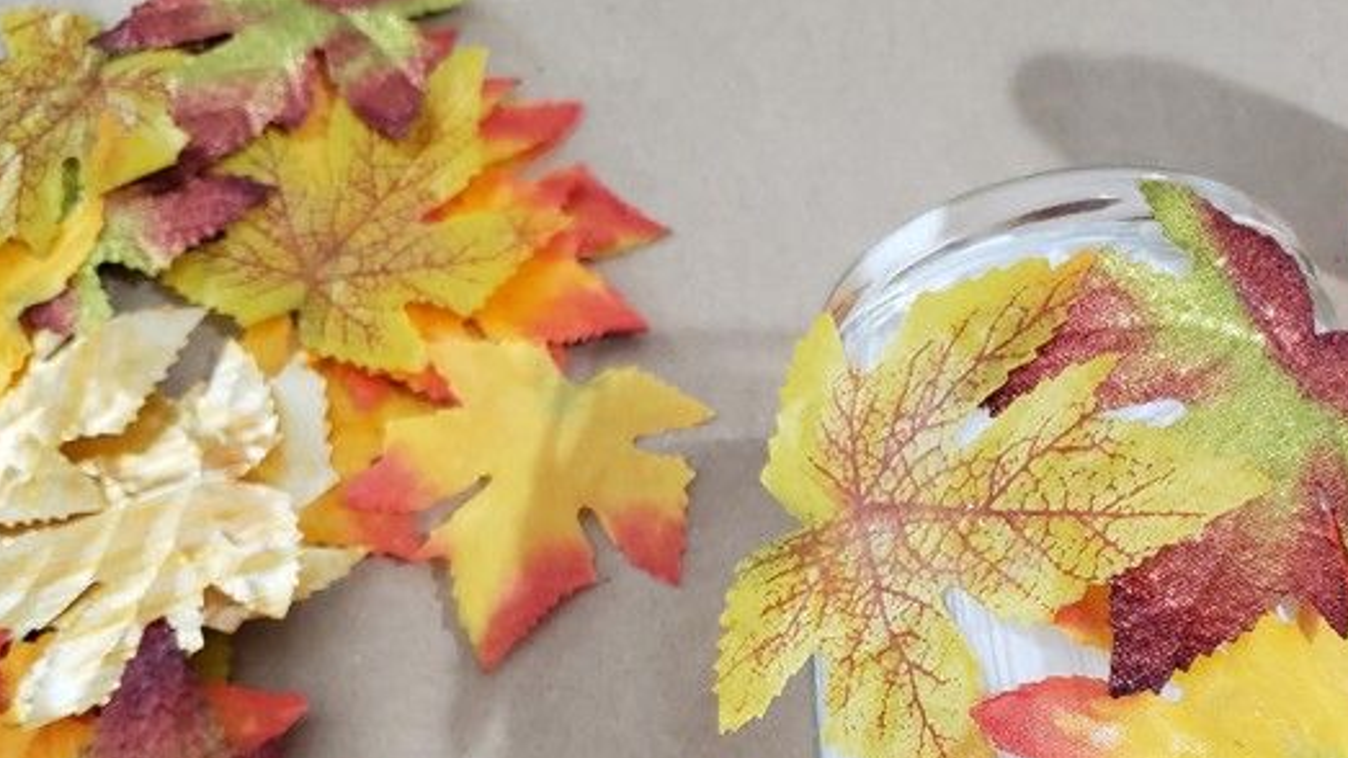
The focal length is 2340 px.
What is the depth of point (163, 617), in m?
0.42
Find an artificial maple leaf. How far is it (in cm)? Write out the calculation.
Location: (944, 522)
Edges: (733, 728), (1083, 259)
Apparent span = √((1083 - 733)² + (728 - 259)²) = 585 px
Actual span ≈ 8.2 cm
Depth = focal length × actual span / apparent span = 2340 × 8.2 / 585 = 32.8 cm
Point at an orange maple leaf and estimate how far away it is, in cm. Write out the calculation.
Location: (534, 480)
Edges: (349, 504), (704, 421)
Apparent span = √((704 - 349)² + (504 - 421)²) = 365 px
Actual span ≈ 6.8 cm
Depth = focal length × actual span / apparent span = 2340 × 6.8 / 365 = 43.6 cm
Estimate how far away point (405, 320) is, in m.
0.44
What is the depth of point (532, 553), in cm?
43.2
